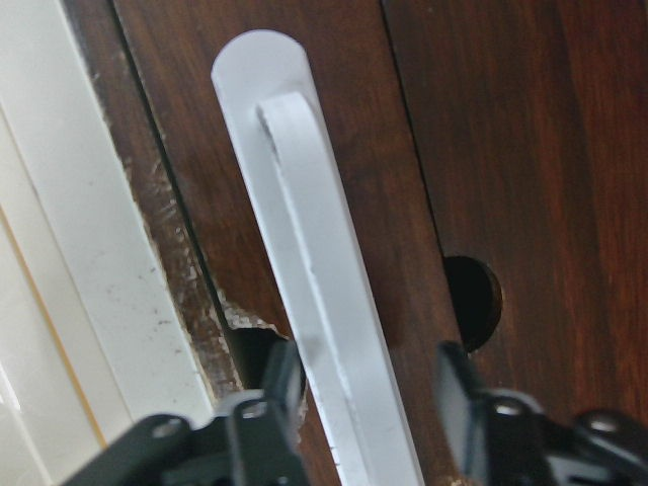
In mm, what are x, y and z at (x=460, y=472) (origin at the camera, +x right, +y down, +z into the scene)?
(50, 91, 186)

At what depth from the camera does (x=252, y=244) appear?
0.510 ft

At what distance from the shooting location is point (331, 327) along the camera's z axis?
0.428 ft

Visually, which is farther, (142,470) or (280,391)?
(280,391)

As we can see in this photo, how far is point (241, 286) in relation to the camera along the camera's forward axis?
157mm

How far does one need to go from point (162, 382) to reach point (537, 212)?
147 millimetres

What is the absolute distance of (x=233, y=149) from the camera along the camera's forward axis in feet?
0.488

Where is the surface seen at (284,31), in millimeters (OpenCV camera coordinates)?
(-15, -65, 147)

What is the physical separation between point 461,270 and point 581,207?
0.052 meters

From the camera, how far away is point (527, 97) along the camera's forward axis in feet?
0.548

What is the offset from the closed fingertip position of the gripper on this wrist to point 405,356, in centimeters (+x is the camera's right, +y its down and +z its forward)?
(1.5, 0.4, 1.4)

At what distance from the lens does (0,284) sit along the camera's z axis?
0.496 feet

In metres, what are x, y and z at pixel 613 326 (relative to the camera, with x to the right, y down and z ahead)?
(0.113, 0.034, 0.189)

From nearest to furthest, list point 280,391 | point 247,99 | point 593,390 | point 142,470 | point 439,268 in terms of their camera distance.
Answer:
point 142,470 → point 280,391 → point 247,99 → point 439,268 → point 593,390

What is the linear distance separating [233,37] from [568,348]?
16.8 centimetres

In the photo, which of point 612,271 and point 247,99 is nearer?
point 247,99

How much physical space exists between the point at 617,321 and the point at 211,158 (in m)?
0.168

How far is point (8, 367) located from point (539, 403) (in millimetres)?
194

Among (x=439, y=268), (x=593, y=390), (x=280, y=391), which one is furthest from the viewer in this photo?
(x=593, y=390)

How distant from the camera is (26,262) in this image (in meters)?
0.151

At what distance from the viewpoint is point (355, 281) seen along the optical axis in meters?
0.131

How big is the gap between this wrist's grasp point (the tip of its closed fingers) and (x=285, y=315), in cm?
3.1

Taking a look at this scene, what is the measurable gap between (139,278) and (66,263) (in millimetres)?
23

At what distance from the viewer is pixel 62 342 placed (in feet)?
0.515

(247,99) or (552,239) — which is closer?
(247,99)

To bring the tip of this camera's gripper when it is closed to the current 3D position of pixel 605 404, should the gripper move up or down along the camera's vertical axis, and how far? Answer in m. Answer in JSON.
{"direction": "down", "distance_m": 0.029}

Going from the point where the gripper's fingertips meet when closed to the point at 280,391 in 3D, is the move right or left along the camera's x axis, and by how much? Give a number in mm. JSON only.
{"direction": "left", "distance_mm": 24}
